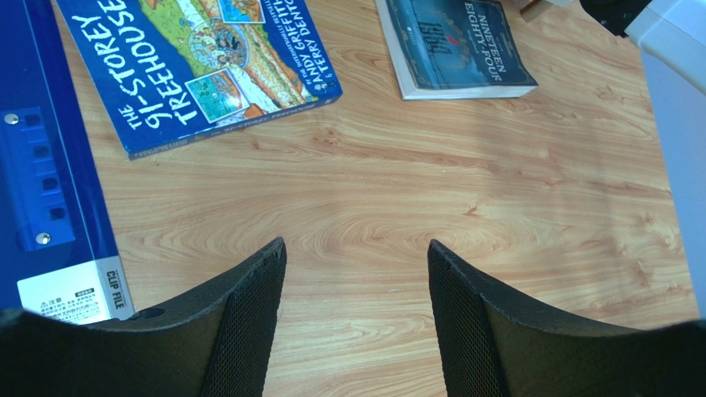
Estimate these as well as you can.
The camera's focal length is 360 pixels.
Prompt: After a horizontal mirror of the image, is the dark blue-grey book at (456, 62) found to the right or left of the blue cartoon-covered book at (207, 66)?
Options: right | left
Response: left

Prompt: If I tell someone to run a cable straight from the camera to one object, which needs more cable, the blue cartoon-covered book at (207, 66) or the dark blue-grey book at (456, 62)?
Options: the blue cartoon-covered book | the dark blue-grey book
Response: the dark blue-grey book

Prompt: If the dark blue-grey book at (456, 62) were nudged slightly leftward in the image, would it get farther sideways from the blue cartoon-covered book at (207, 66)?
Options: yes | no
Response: no

